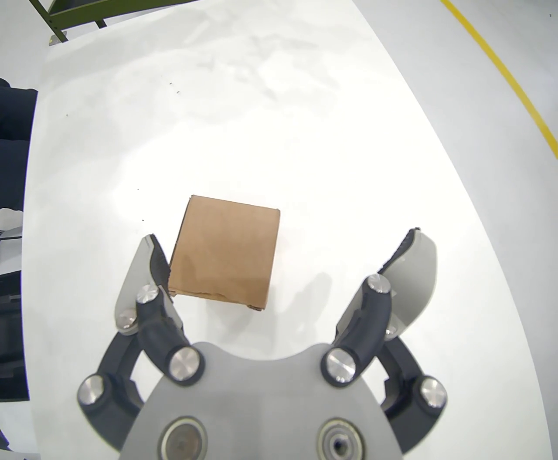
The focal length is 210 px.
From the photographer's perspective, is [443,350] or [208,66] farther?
[208,66]

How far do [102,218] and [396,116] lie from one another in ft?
1.377

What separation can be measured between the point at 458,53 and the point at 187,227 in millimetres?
2000

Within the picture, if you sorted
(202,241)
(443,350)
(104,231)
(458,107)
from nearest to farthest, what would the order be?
(202,241) < (443,350) < (104,231) < (458,107)

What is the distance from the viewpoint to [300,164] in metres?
0.268

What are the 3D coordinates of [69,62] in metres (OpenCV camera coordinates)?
(-0.346, -0.275, 0.331)

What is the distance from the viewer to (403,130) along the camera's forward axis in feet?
0.910

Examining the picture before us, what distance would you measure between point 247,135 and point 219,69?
0.424ft

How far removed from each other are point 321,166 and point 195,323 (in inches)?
9.42

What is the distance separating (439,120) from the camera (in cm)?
104.2

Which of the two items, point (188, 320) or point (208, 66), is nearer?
point (188, 320)

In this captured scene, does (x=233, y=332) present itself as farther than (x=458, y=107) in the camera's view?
No

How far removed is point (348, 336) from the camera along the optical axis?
0.068 m

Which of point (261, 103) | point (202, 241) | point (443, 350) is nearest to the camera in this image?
point (202, 241)

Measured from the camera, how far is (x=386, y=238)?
0.241 metres

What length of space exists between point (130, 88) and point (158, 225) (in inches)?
9.08

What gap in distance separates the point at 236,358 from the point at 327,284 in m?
0.189

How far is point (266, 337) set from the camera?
219mm

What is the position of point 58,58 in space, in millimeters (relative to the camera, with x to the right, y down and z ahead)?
(-377, -291, 336)

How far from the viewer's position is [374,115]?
0.285m

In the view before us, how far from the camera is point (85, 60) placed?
1.086ft

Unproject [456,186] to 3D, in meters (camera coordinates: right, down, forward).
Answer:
(0.248, -0.043, 0.254)

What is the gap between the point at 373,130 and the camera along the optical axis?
0.278 metres
